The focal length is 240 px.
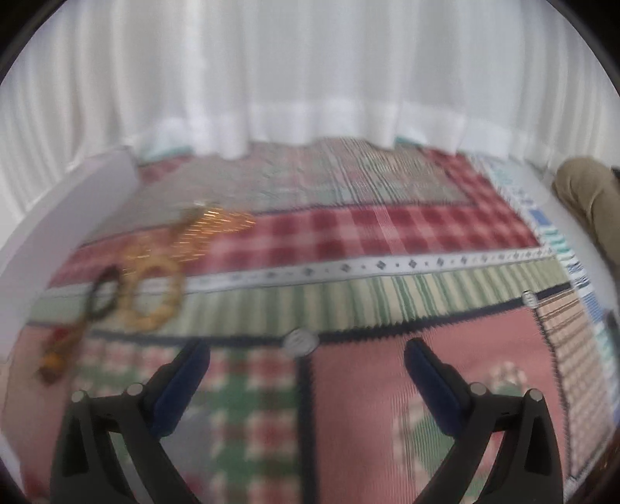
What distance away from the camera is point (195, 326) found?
183mm

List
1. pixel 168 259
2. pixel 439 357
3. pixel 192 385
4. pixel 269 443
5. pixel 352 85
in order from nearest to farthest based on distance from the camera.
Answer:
1. pixel 192 385
2. pixel 269 443
3. pixel 439 357
4. pixel 168 259
5. pixel 352 85

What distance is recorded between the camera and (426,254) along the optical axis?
22.1cm

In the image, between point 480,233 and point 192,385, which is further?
point 480,233

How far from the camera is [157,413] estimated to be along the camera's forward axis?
0.177 feet

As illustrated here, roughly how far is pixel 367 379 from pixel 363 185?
257 millimetres

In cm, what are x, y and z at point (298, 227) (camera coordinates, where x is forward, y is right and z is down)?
(25.8, -0.8, -4.3)

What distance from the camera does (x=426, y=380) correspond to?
7.8 cm

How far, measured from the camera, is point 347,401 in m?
0.138

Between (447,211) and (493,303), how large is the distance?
0.475 ft

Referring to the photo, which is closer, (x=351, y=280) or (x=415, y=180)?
(x=351, y=280)

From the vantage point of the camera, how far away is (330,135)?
0.451 m

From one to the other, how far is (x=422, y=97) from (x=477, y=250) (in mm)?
349

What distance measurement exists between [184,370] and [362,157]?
41.0cm

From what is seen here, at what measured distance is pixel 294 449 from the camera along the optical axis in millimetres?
119

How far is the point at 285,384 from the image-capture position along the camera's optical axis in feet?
0.491

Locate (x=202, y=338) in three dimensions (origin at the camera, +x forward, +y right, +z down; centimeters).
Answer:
(17.5, -8.4, 5.8)

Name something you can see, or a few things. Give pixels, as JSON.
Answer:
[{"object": "tan bracelet", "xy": [153, 299]}, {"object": "khaki sleeve", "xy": [585, 202]}]
